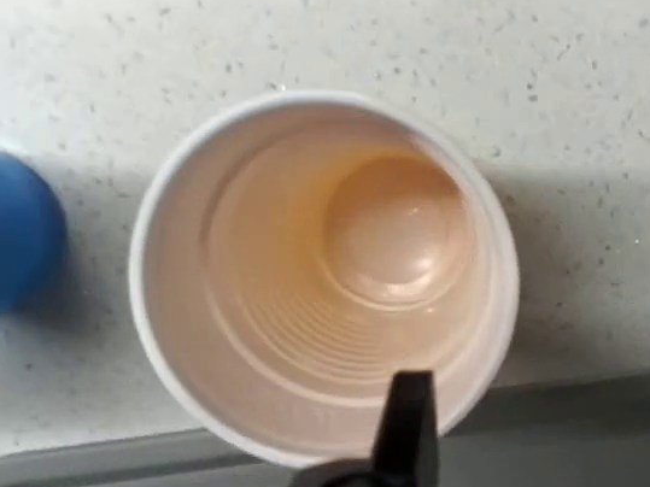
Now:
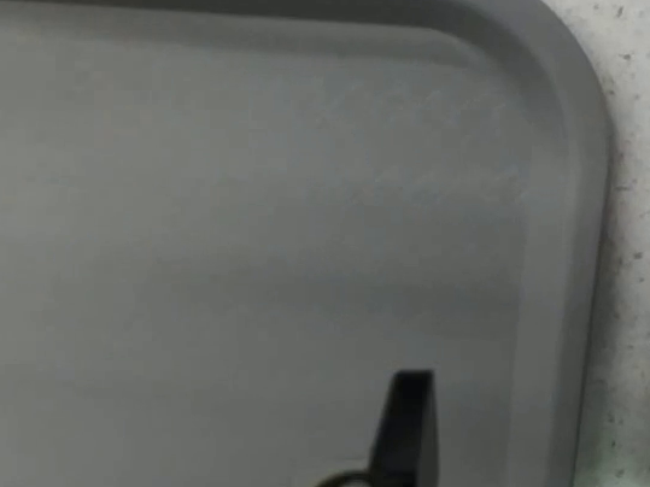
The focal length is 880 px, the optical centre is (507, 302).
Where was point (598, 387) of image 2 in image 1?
out of view
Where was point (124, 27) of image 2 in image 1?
[617, 427]
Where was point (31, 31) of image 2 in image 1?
[555, 442]
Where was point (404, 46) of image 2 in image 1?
out of view
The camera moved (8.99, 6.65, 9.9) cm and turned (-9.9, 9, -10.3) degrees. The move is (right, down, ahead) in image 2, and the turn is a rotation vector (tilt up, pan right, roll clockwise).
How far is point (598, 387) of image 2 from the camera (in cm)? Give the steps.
In image 1: out of view, so can't triangulate
Estimated depth ≈ 29.8 cm
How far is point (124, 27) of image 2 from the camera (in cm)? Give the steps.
In image 1: (617, 427)
Lens distortion: small
Without the rotation = (617, 427) rotated by (9.9, -9, 10.3) degrees = (468, 279)
Shift in x = 468 − 124 = 344 px
Pixels from centre = 468 − 507 = -39 px
Depth = (focal length × move right − pixels from centre × move ahead) ÷ shift = (880 × 8.99 − (-39) × 9.9) ÷ 344 = (7911.2 − (-386.1)) ÷ 344 = 8297.3 ÷ 344 = 24.1 cm
